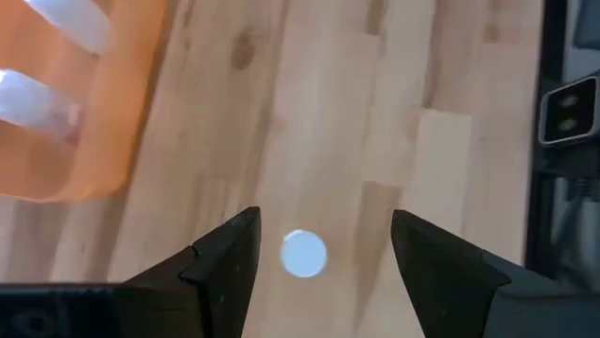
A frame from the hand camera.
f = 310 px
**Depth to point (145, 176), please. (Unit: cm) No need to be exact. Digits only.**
25

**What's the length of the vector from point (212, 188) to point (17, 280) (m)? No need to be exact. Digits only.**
0.16

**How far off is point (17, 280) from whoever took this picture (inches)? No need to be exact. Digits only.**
9

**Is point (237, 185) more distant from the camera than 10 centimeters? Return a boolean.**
True

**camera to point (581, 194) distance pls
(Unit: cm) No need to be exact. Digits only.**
25

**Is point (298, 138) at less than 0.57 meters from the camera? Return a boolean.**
True

